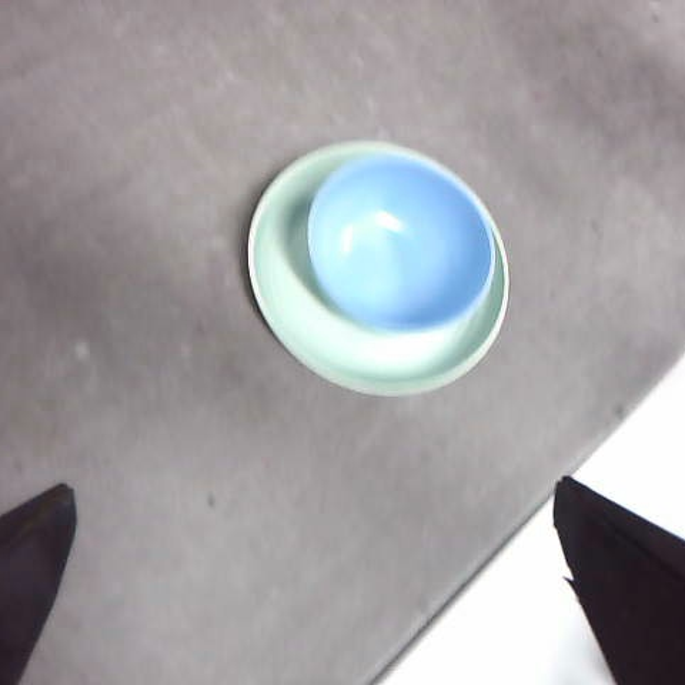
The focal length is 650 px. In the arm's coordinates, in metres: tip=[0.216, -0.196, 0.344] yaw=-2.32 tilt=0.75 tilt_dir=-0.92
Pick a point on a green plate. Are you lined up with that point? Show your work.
Green plate: at (378, 363)
Where the gripper would land, going straight down: (242, 569)
Offset right in the picture ≈ 0.094 m
Offset up in the picture ≈ 0.144 m
Picture right, in the arm's axes = (cos(yaw), sin(yaw)) = (cos(-2.32), sin(-2.32)) = (-0.681, -0.732)
Picture up, in the arm's axes = (-sin(yaw), cos(yaw)) = (0.732, -0.681)
Move = offset right · picture right + offset up · picture up = 0.094 · (-0.681, -0.732) + 0.144 · (0.732, -0.681) = (0.041, -0.167) m
Target = tip + move = (0.216, -0.196) + (0.041, -0.167) = (0.257, -0.363) m
Length of the move = √(0.041² + (-0.167)²) = 0.172 m
Lined up (within 0.02 m)? 0.172 ≥ 0.02, so no
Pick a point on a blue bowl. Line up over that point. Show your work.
Blue bowl: at (400, 239)
Where the gripper would land, going straight down: (242, 569)
Offset right in the picture ≈ 0.114 m
Offset up in the picture ≈ 0.247 m
Picture right, in the arm's axes = (cos(yaw), sin(yaw)) = (cos(-2.32), sin(-2.32)) = (-0.681, -0.732)
Picture up, in the arm's axes = (-sin(yaw), cos(yaw)) = (0.732, -0.681)
Move = offset right · picture right + offset up · picture up = 0.114 · (-0.681, -0.732) + 0.247 · (0.732, -0.681) = (0.103, -0.252) m
Target = tip + move = (0.216, -0.196) + (0.103, -0.252) = (0.319, -0.448) m
Length of the move = √(0.103² + (-0.252)²) = 0.272 m
Lined up already (within 0.02 m)? 0.272 ≥ 0.02, so no
